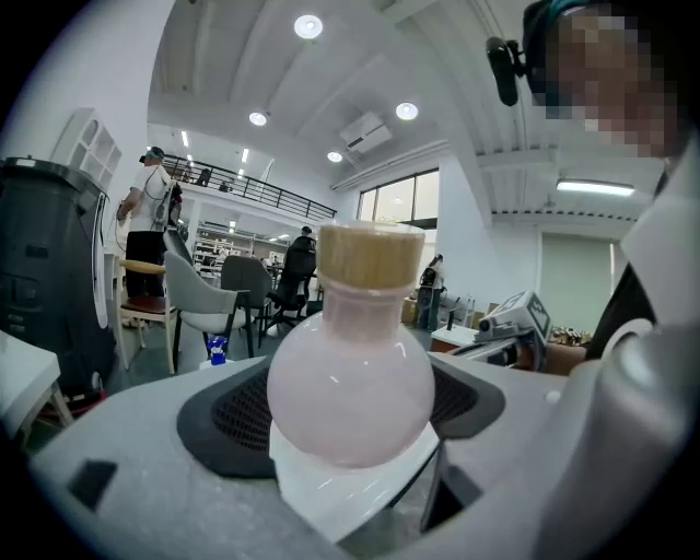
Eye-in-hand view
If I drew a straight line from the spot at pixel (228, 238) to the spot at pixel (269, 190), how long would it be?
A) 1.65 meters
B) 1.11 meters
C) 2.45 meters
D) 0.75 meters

C) 2.45 meters

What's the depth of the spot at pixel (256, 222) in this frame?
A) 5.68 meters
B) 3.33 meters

A) 5.68 meters

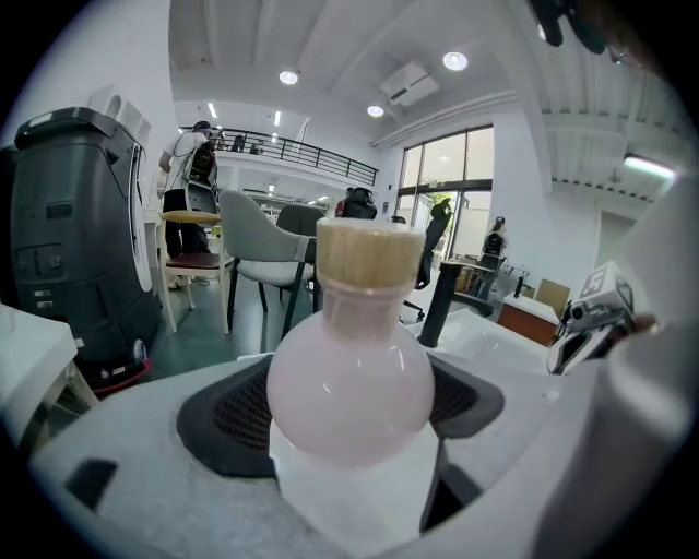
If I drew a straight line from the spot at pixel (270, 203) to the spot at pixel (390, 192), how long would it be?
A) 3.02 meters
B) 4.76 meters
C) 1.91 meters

B) 4.76 meters

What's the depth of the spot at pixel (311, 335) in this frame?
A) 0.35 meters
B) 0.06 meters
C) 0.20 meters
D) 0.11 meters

B) 0.06 meters

